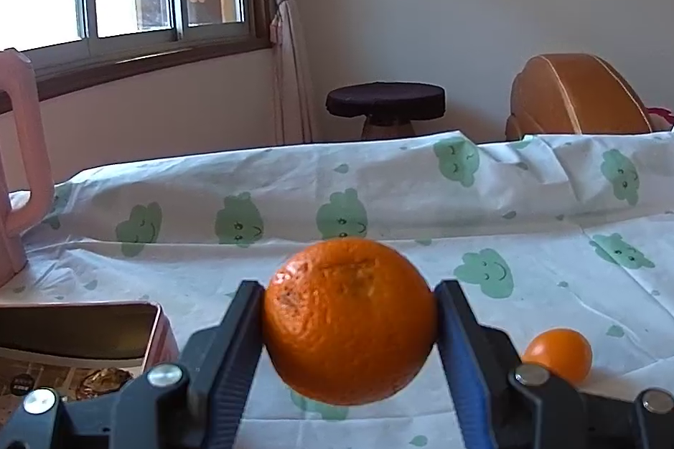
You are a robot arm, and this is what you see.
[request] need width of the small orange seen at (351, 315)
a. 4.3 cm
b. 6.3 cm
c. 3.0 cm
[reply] a
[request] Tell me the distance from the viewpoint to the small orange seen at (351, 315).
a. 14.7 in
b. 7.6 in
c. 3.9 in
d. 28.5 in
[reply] c
